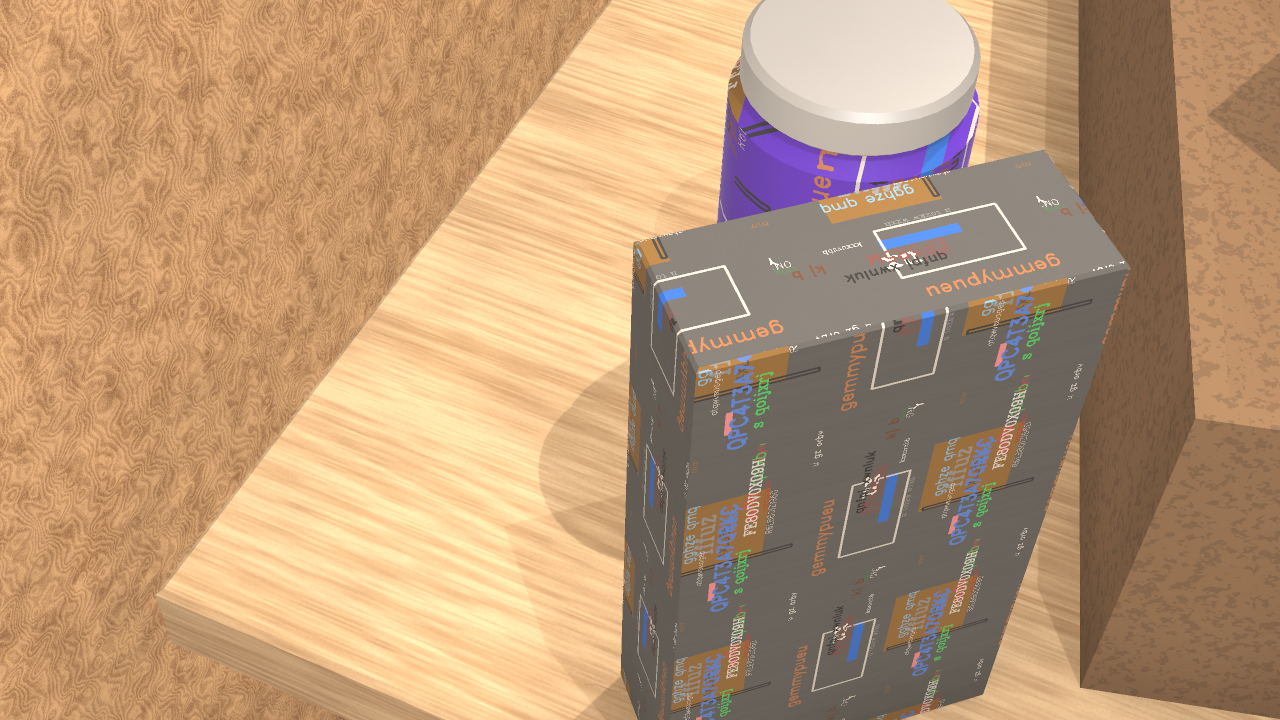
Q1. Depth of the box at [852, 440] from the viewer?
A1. The photo places the box at [852, 440] at a depth of 0.359 m.

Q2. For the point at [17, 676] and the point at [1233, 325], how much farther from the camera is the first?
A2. Relative to the camera, the point at [17, 676] is deeper than the point at [1233, 325] by 0.150 m.

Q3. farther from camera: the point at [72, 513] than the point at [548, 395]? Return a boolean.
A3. true

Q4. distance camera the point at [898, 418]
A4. The depth of the point at [898, 418] is 0.359 m.

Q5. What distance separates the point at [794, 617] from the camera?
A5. The camera is separated from the point at [794, 617] by 0.407 m.

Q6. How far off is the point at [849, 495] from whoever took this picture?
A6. In this image, the depth of the point at [849, 495] is roughly 0.375 m.

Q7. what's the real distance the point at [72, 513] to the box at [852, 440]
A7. In the real scene, the point at [72, 513] and the box at [852, 440] are separated by 0.456 m, point to point.

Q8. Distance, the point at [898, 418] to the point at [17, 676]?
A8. The distance from the point at [898, 418] to the point at [17, 676] is 0.493 m.

